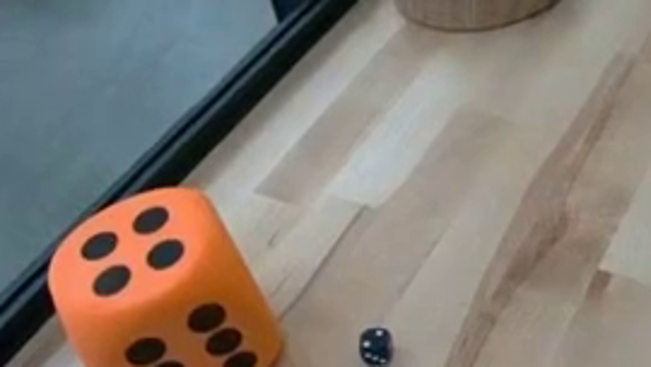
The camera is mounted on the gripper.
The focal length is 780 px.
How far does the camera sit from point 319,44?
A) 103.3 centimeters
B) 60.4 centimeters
B
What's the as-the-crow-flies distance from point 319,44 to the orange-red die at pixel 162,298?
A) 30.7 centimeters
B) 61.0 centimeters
A
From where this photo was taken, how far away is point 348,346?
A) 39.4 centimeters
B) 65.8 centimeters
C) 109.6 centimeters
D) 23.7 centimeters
A
